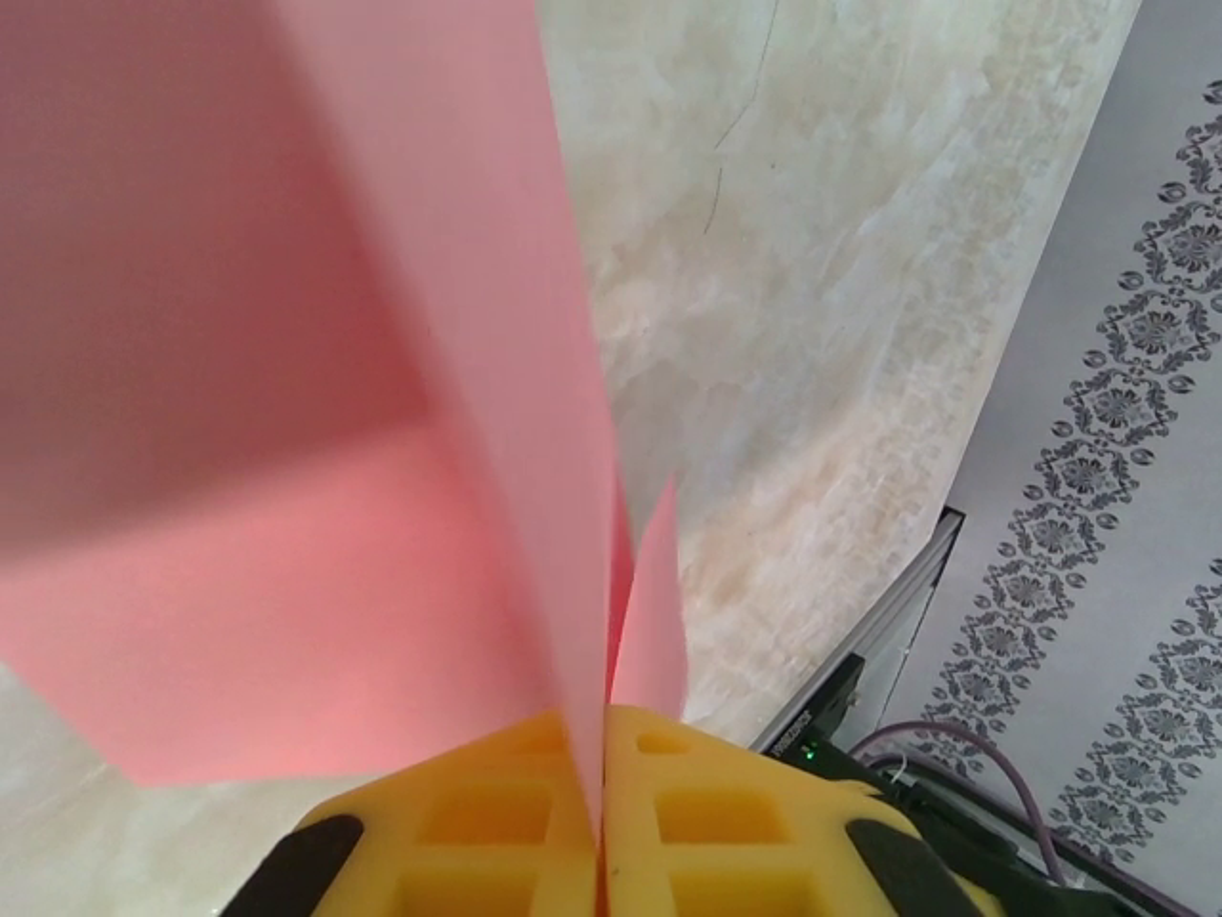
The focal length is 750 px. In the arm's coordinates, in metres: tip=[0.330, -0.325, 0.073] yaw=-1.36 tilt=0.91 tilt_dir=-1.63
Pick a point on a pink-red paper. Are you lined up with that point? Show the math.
Pink-red paper: at (316, 533)
Where the gripper would land if lowered straight down: (375, 570)
Offset right in the image ≈ -0.006 m
Offset up in the image ≈ 0.011 m
Image right, in the arm's axes = (cos(yaw), sin(yaw)) = (cos(-1.36), sin(-1.36)) = (0.209, -0.978)
Image up, in the arm's axes = (-sin(yaw), cos(yaw)) = (0.978, 0.209)
Move = offset right × image right + offset up × image up = -0.006 × (0.209, -0.978) + 0.011 × (0.978, 0.209) = (0.010, 0.008) m
Target = tip + move = (0.330, -0.325) + (0.010, 0.008) = (0.340, -0.317) m
Length of the move = √(0.010² + 0.008²) = 0.013 m
Lined up (within 0.02 m)? 0.013 < 0.02, so yes
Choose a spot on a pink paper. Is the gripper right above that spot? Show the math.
Pink paper: at (652, 663)
Where the gripper would land if lowered straight down: (375, 570)
Offset right in the image ≈ 0.085 m
Offset up in the image ≈ -0.112 m
Image right, in the arm's axes = (cos(yaw), sin(yaw)) = (cos(-1.36), sin(-1.36)) = (0.209, -0.978)
Image up, in the arm's axes = (-sin(yaw), cos(yaw)) = (0.978, 0.209)
Move = offset right × image right + offset up × image up = 0.085 × (0.209, -0.978) + (-0.112) × (0.978, 0.209) = (-0.092, -0.107) m
Target = tip + move = (0.330, -0.325) + (-0.092, -0.107) = (0.238, -0.432) m
Length of the move = √((-0.092)² + (-0.107)²) = 0.141 m
Lined up (within 0.02 m)? 0.141 ≥ 0.02, so no
